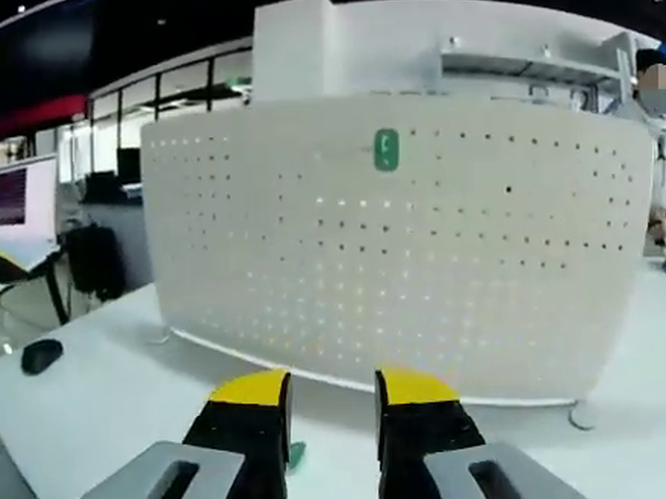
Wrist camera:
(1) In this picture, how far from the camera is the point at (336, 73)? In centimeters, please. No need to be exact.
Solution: The estimated depth of the point at (336, 73) from the camera is 259 centimetres.
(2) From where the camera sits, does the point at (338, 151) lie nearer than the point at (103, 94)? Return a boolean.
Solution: True
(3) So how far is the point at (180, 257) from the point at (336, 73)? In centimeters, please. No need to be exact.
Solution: distance from the point at (180, 257) to the point at (336, 73) is roughly 267 centimetres
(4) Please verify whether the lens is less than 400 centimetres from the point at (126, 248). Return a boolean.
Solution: True
